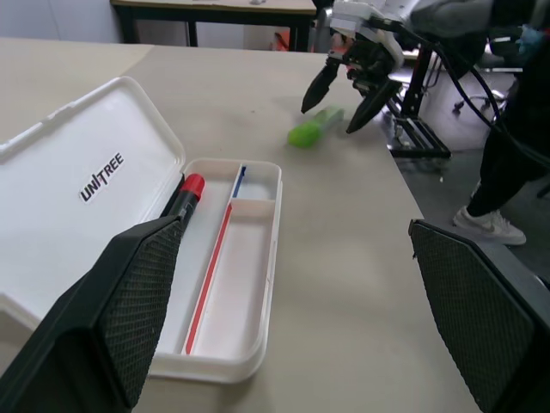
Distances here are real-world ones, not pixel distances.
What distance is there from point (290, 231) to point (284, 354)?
0.317 feet

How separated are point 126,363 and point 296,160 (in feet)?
0.93

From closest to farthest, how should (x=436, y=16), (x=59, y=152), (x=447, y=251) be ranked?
(x=447, y=251) < (x=59, y=152) < (x=436, y=16)

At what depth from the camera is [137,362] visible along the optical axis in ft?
0.23

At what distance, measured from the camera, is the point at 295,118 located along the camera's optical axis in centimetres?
41.5

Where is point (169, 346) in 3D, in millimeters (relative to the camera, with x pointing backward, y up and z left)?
(-169, -70, 52)

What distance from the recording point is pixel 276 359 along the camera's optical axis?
0.544ft

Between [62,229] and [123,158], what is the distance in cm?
7.1

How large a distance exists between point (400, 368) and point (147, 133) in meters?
0.22

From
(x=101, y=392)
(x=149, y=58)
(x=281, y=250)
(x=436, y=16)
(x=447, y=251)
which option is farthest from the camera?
(x=149, y=58)

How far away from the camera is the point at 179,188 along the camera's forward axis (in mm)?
259

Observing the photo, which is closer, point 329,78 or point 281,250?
point 281,250

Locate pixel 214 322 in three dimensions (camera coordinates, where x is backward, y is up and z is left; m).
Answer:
(-0.182, -0.061, 0.031)

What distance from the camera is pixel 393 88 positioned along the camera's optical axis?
0.36m

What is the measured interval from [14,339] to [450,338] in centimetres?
19.5

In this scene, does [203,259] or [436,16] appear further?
[436,16]

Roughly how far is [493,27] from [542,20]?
1.81 inches

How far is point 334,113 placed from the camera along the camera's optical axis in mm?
399

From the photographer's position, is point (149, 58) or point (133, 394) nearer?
point (133, 394)

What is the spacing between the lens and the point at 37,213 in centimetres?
15.2

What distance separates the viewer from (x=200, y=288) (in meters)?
0.20

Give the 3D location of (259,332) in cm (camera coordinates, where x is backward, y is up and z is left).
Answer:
(-15.9, -5.9, 0.6)

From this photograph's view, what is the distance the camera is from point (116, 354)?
0.06m
